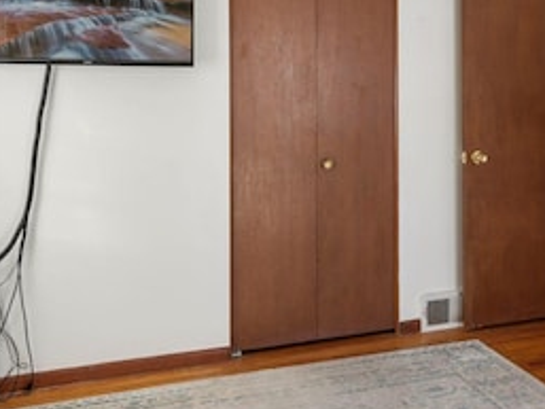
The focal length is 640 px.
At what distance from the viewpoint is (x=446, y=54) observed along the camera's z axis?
362 cm

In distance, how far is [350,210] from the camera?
11.7 feet

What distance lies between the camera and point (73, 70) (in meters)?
3.06

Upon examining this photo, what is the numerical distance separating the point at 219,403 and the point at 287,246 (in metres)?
0.88

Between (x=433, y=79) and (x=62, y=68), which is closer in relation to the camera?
(x=62, y=68)

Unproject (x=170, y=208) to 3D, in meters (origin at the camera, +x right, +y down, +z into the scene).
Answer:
(-0.50, 0.01, 3.30)

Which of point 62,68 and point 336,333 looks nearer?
point 62,68

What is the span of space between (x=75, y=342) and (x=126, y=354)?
9.7 inches

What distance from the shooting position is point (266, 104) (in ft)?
11.0

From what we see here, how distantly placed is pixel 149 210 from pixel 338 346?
1251mm

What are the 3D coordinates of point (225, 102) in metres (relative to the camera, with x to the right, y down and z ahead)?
(-0.23, -0.53, 3.29)

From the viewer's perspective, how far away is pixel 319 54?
3.40 meters

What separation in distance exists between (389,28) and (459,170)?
938 mm

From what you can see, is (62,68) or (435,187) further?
(435,187)

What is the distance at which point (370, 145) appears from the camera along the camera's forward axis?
356 centimetres

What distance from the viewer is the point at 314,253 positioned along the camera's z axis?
3554mm

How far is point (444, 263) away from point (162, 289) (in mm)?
1611

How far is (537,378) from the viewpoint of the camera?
3.11 metres

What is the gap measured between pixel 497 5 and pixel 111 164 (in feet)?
7.59

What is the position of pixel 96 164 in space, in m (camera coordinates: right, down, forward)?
(-0.83, -0.21, 3.17)

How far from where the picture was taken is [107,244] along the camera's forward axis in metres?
3.24
